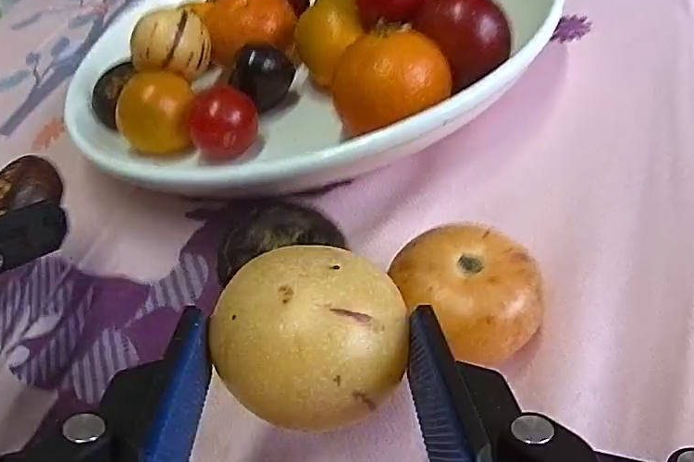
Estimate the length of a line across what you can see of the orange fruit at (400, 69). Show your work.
Physical span ≈ 4.2 cm
Endpoints: (333, 98), (441, 53)
Apparent span = √((441 - 333)² + (98 - 53)²) = 117 px
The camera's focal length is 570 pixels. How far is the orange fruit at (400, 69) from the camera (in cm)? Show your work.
Distance = focal length · physical span / apparent span = 570 · 4.2 / 117 = 20.5 cm
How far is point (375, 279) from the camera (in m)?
0.12
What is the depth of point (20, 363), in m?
0.20
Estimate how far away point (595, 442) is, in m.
0.12
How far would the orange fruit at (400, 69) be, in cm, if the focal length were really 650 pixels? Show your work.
Distance = focal length · physical span / apparent span = 650 · 4.2 / 117 = 23.3 cm
